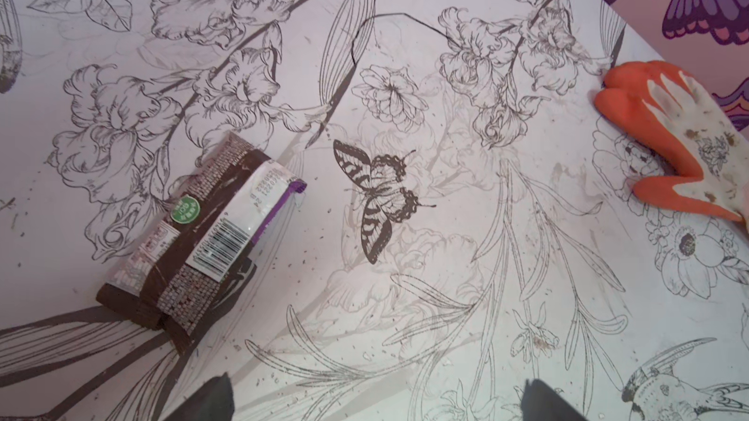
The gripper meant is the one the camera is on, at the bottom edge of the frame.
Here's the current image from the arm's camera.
I need the distance from the fingertips to the orange glove near (729, 184). Answer: Close to 38 cm.
